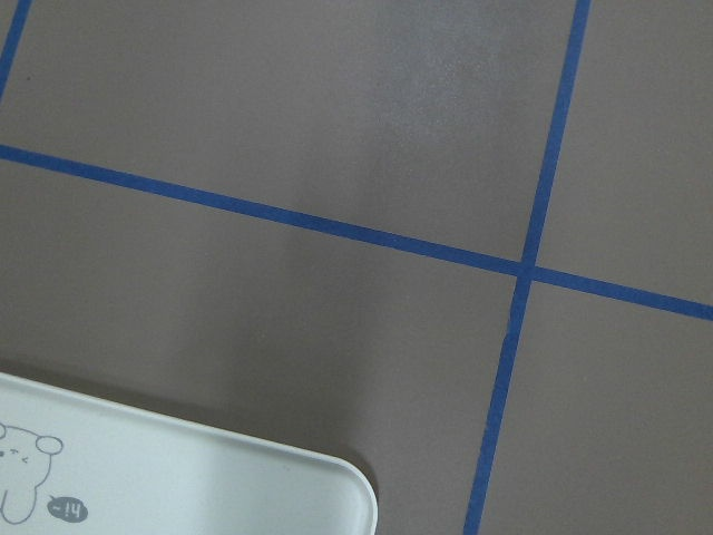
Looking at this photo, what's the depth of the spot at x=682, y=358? 341 millimetres
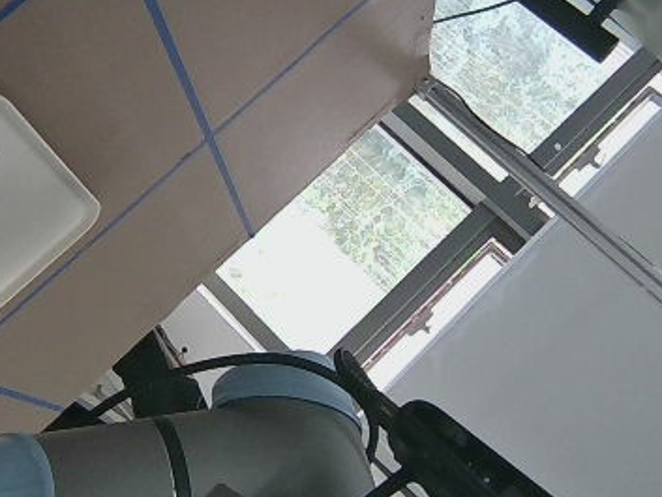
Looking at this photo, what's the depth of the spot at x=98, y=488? 414 millimetres
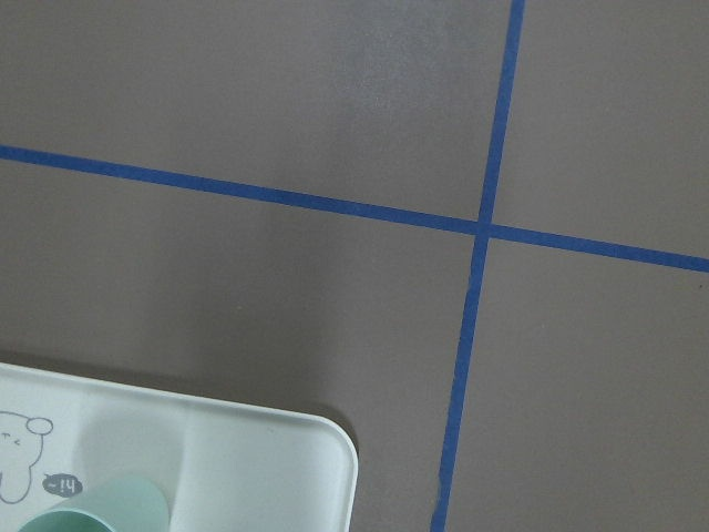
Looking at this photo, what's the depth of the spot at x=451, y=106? 373 millimetres
